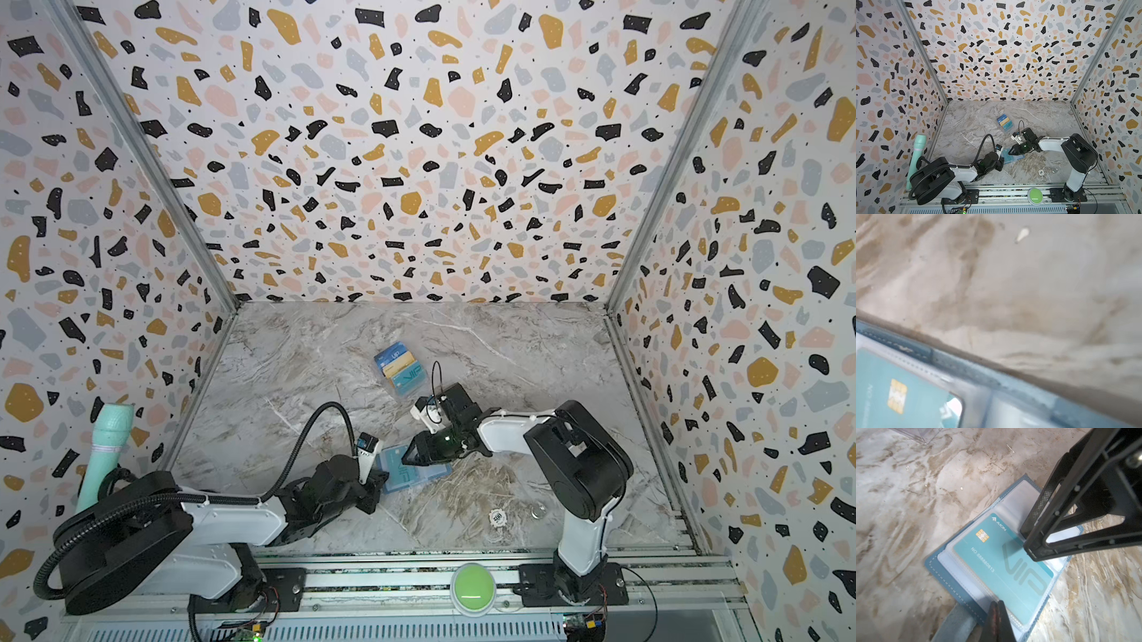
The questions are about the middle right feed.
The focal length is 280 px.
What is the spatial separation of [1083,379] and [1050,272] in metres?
0.028

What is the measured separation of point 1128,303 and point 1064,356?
0.017 metres

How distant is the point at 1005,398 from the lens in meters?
0.087

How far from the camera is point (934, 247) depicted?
104mm

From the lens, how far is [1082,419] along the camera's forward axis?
0.079 m

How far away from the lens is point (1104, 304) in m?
0.082

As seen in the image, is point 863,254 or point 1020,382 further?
point 863,254

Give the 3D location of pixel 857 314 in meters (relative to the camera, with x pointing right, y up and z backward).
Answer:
(-0.065, 0.004, -0.123)

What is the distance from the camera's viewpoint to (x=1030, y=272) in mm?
90

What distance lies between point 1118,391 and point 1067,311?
2.2 cm

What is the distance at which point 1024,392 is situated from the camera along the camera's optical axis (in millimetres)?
87

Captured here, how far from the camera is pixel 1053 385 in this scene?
3.37 inches

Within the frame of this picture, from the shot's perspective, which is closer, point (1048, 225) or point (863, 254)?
point (1048, 225)

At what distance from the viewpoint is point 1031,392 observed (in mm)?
86

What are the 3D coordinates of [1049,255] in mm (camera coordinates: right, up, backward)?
(12, 16, -88)

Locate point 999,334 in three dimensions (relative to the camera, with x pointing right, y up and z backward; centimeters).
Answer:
(-0.1, -0.4, -9.3)

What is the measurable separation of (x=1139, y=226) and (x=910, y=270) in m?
0.069

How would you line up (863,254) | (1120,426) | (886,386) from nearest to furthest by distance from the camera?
(1120,426) → (886,386) → (863,254)

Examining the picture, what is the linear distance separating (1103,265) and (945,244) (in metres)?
0.048

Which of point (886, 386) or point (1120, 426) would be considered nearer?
point (1120, 426)

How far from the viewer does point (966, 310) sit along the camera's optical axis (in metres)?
0.098

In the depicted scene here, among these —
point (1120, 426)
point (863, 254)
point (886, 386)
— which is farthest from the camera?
point (863, 254)
